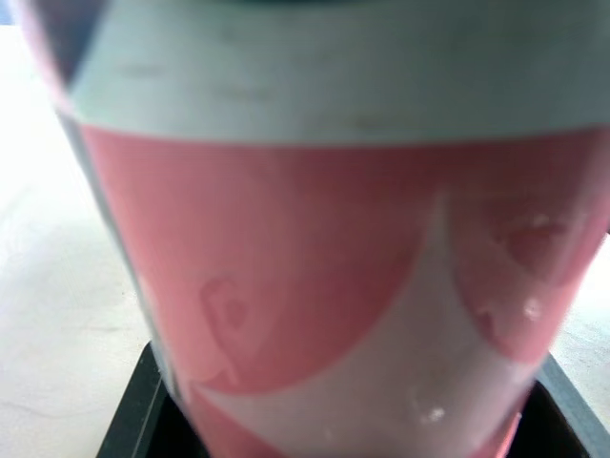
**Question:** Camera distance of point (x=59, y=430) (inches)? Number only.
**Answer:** 3.6

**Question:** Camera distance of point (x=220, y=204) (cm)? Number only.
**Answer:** 10.6

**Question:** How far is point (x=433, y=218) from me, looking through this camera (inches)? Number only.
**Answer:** 3.8

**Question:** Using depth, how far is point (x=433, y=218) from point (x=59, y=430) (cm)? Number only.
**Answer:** 10.7

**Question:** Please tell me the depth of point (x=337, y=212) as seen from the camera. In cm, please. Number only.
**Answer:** 9.5

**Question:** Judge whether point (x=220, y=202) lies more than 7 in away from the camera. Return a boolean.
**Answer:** false

